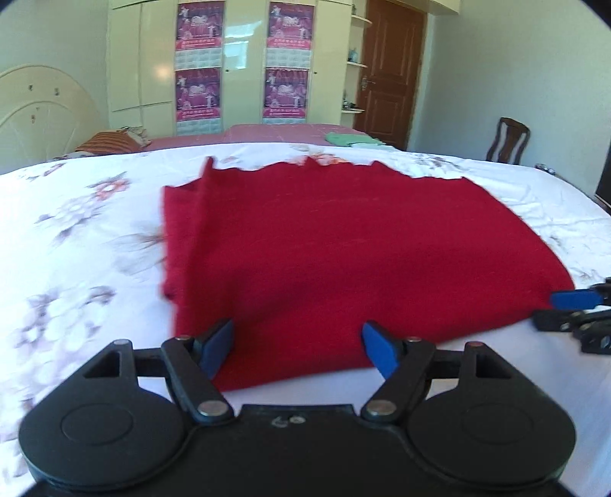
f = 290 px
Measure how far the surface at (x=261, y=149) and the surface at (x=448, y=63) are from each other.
Around 3252 millimeters.
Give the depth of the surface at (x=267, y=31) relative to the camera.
It's roughly 1737 millimeters from the lens.
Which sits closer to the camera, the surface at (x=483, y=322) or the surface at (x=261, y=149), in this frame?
It's the surface at (x=483, y=322).
